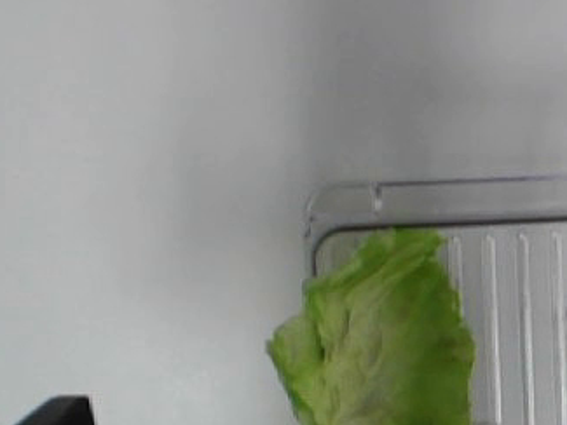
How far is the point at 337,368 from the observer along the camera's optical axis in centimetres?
23.6

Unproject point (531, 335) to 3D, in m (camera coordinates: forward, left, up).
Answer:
(0.282, -0.083, -0.041)

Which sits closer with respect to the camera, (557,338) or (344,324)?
(344,324)

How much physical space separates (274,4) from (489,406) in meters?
0.150

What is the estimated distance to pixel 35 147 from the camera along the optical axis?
0.912 feet

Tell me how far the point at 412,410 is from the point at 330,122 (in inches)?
3.81

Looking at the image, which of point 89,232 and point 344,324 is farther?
point 89,232

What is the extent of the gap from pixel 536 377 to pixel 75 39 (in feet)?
0.608

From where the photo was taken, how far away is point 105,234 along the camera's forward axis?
10.99 inches

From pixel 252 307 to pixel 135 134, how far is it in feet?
0.219

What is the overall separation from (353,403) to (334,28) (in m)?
0.119

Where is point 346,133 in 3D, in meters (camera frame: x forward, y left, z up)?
(0.280, -0.021, 0.026)

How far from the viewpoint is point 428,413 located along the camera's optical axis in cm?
27.6

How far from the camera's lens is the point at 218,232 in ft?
0.918

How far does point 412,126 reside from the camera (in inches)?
11.04

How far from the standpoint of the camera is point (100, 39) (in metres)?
0.278

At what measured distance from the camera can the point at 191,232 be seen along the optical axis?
0.280m

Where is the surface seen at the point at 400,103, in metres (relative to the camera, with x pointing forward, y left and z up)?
(0.280, -0.038, 0.036)

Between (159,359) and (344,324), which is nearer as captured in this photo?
(344,324)

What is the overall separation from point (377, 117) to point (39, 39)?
0.109m

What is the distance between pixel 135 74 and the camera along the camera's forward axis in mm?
278
